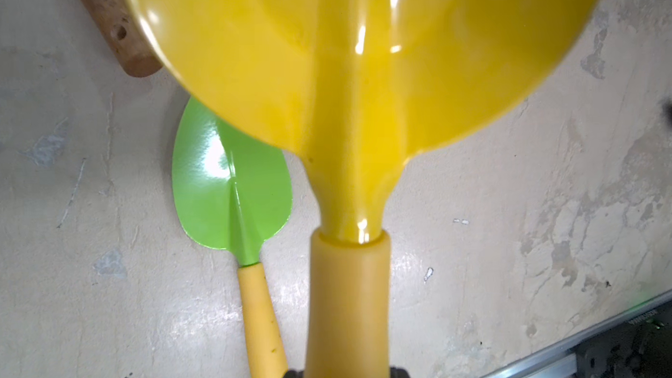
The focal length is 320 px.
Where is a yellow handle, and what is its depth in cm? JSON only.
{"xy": [267, 362], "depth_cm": 20.2}
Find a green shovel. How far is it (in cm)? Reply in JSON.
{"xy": [232, 182], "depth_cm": 19.9}
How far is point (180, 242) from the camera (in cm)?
20.3
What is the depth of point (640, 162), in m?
0.333
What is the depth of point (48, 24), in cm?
16.9
